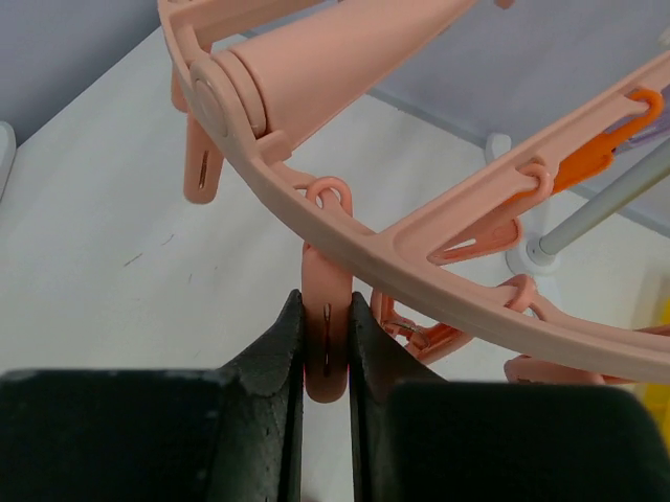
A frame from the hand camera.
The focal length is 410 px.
### Estimate the distance that separates the surface at 384,203 and the surface at 280,363. [cm] Reply in plain English.
Estimated: 44.5 centimetres.

### Distance of the surface at 309,35 from the lens? [cm] Reply in plain English.
It's about 12.0 centimetres away.

### Determine whether the surface at 384,203 or the surface at 63,411 is closer to the camera. Reply in plain English.
Going with the surface at 63,411.

### How much farther into the scene does the surface at 280,363 lie than the surface at 559,457? [cm] Reply in plain English.
Estimated 5.7 centimetres.

### Work out how far the surface at 112,58 is from the camera's viewpoint. [cm] Reply in plain English.
That's 56.3 centimetres.

### How far do you reckon the surface at 127,218 is from the surface at 63,411? [cm] Reply in plain English.
It comes to 47.5 centimetres.

